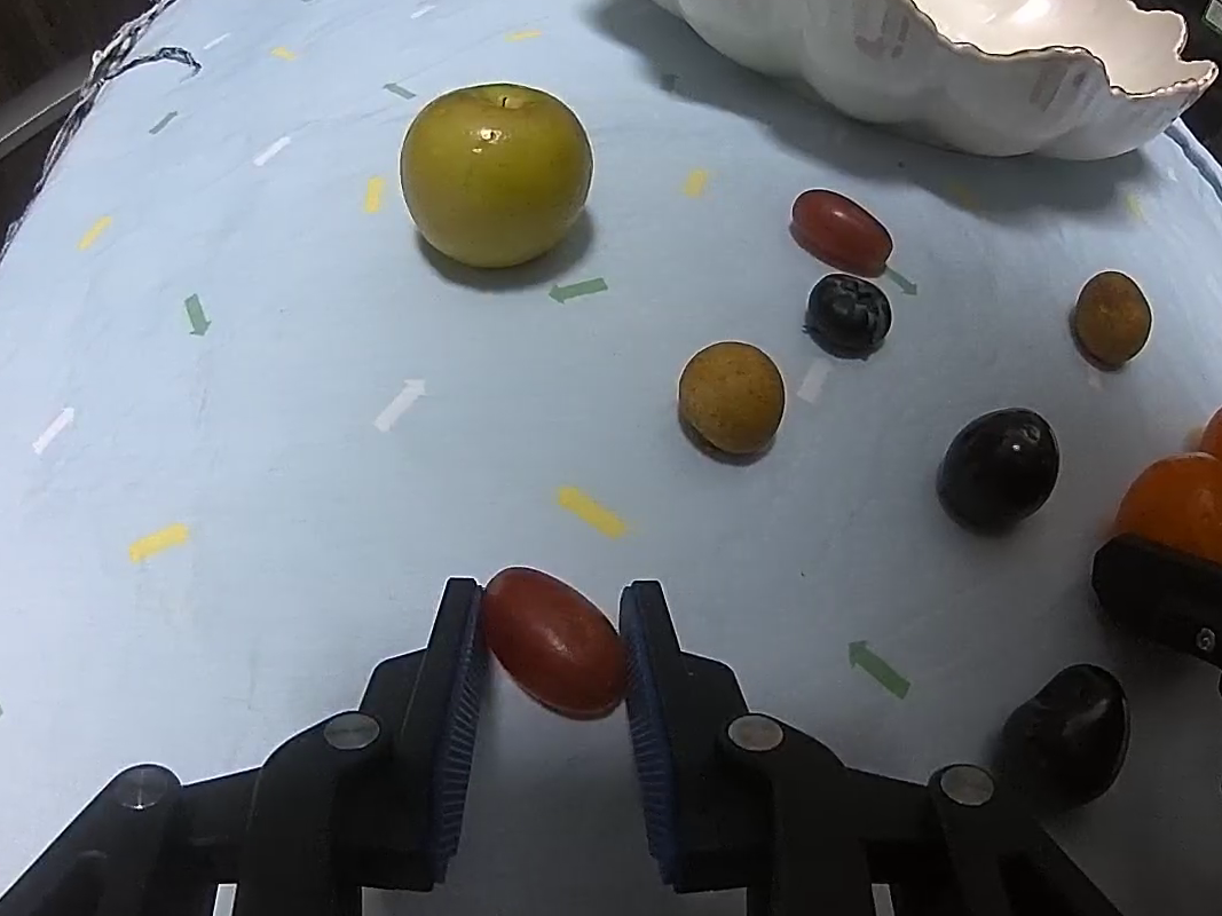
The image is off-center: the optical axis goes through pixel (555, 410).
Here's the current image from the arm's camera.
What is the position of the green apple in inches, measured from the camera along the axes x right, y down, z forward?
[-0.5, -2.2, 5.9]
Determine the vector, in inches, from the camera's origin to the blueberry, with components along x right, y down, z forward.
[2.8, -1.0, 6.1]
